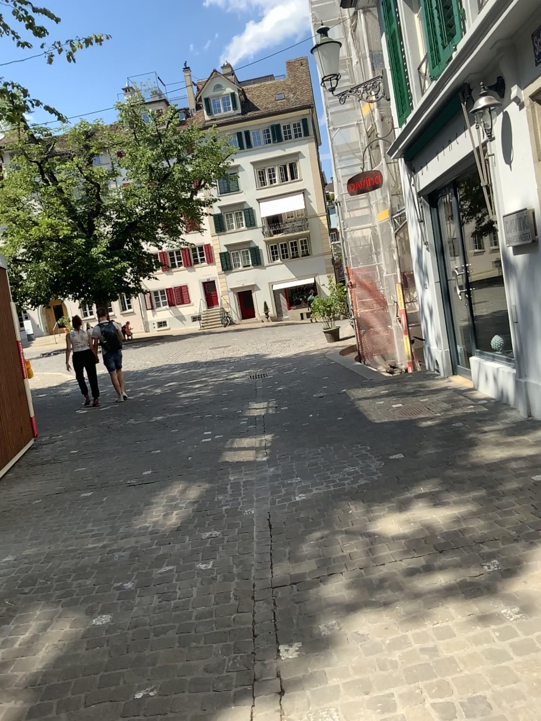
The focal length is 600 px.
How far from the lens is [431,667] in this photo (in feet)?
7.13

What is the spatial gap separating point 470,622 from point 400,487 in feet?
5.59

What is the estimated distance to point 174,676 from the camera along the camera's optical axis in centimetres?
242

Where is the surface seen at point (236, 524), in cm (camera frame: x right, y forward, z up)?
(-23, 398, -109)

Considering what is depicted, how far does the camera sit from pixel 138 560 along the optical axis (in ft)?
11.8

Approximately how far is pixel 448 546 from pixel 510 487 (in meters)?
0.81

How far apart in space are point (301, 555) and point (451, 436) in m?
2.16

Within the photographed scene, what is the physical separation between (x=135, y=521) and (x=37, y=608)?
3.74 ft

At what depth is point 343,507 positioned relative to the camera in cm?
393

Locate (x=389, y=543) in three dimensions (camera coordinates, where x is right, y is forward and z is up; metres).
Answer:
(0.63, 3.25, -1.00)

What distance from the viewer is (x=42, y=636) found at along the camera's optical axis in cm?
287

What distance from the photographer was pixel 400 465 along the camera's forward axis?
455 cm

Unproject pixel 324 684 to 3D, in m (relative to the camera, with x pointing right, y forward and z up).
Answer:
(0.19, 2.20, -1.19)

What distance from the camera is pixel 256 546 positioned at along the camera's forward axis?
3580 millimetres

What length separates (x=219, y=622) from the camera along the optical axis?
2773mm

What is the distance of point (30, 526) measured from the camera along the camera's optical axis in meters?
4.41
